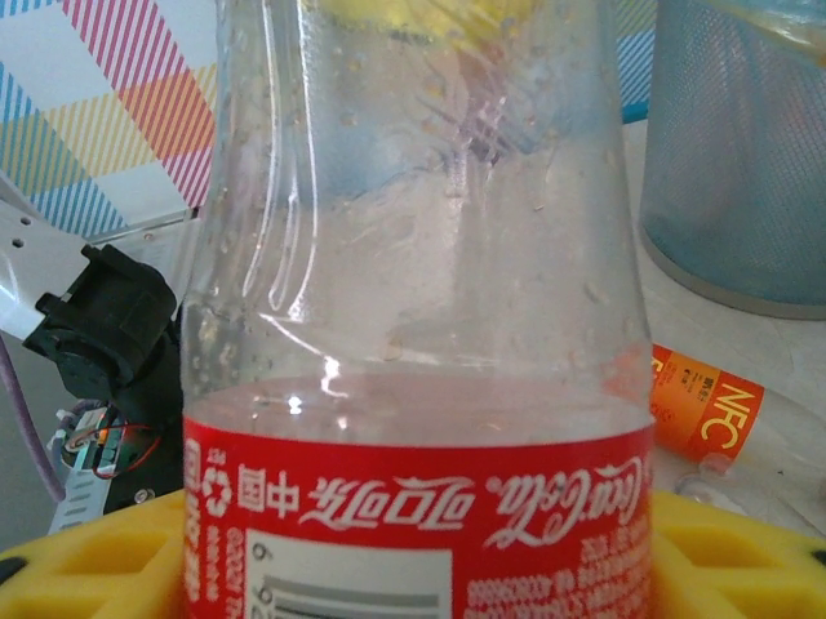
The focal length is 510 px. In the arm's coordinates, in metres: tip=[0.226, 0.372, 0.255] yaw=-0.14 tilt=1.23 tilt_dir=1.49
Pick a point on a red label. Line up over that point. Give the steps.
Red label: pixel (305, 529)
Where the gripper would land: below the image
Gap right in the image: about -0.004 m
Gap up in the image: about -0.020 m, after correcting for the viewing angle (in raw pixels, the point is above the landing spot)
Image right, in the arm's axes = (cos(yaw), sin(yaw)) = (cos(-0.14), sin(-0.14)) = (0.990, -0.140)
Image up, in the arm's axes = (-sin(yaw), cos(yaw)) = (0.140, 0.990)
Move = gap right * image right + gap up * image up = -0.004 * (0.990, -0.140) + (-0.020) * (0.140, 0.990) = (-0.007, -0.019) m
Goal = tip + move = (0.226, 0.372) + (-0.007, -0.019) = (0.219, 0.353) m
Distance to move = sqrt((-0.007)^2 + (-0.019)^2) = 0.02025 m
Lined up already (within 0.02 m)? 0.02025 >= 0.02, so no
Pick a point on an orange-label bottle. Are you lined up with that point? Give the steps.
Orange-label bottle: pixel (704, 406)
Where the gripper would land: below the image
Gap right in the image: about 0.138 m
Gap up in the image: about 0.119 m
Image right, in the arm's axes = (cos(yaw), sin(yaw)) = (cos(-0.14), sin(-0.14)) = (0.990, -0.140)
Image up, in the arm's axes = (-sin(yaw), cos(yaw)) = (0.140, 0.990)
Move = gap right * image right + gap up * image up = 0.138 * (0.990, -0.140) + 0.119 * (0.140, 0.990) = (0.153, 0.098) m
Goal = tip + move = (0.226, 0.372) + (0.153, 0.098) = (0.379, 0.470) m
Distance to move = sqrt(0.153^2 + 0.098^2) = 0.182 m
Lined up (within 0.02 m)? 0.182 >= 0.02, so no
